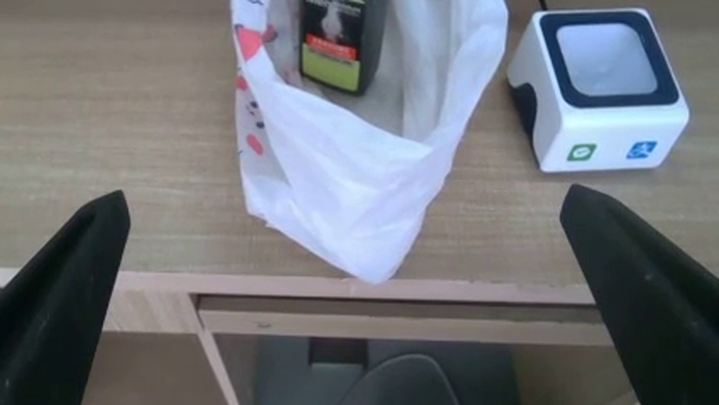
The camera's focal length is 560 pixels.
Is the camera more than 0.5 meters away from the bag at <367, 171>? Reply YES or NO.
NO
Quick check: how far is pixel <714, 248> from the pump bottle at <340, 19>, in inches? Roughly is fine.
11 inches
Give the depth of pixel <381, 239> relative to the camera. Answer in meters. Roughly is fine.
0.31 meters
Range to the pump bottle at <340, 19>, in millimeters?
394 millimeters
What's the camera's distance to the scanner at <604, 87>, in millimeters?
401 millimeters
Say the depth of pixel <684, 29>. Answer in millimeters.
541 millimeters
